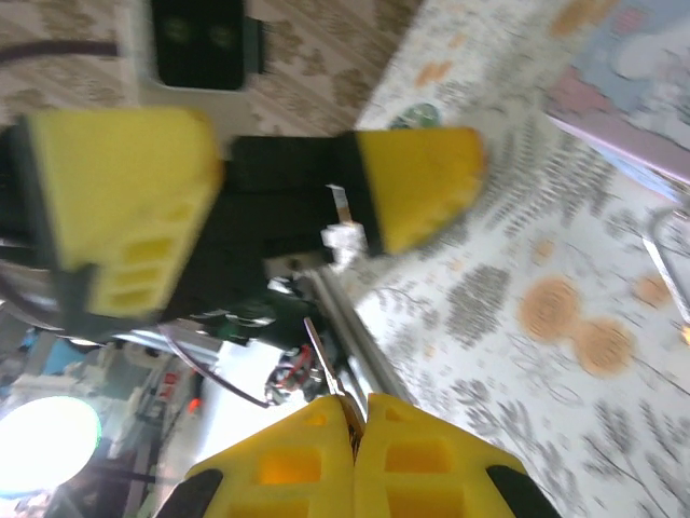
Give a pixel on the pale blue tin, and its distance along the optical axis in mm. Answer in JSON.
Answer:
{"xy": [636, 86], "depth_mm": 171}

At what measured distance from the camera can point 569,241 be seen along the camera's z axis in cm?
25.7

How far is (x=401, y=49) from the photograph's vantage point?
648 millimetres

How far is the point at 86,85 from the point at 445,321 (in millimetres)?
641

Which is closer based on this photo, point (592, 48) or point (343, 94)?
point (592, 48)

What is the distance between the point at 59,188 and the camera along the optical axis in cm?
8.1

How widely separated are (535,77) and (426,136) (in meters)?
0.247

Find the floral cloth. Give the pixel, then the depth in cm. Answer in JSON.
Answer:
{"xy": [561, 356], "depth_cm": 23.3}

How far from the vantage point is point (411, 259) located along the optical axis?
396mm

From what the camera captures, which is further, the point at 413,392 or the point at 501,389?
the point at 413,392

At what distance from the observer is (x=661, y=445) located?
0.178 meters

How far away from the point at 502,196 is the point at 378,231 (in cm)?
17.6

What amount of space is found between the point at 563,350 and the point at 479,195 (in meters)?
0.155

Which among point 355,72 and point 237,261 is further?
point 355,72

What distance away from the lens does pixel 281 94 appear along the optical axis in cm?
70.7

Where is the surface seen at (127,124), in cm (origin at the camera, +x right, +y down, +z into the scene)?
(-4.2, -2.6, 8.0)

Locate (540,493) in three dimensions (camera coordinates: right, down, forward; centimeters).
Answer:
(2.7, 3.3, 5.8)

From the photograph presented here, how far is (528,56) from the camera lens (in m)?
0.365

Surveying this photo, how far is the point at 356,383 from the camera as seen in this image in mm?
393
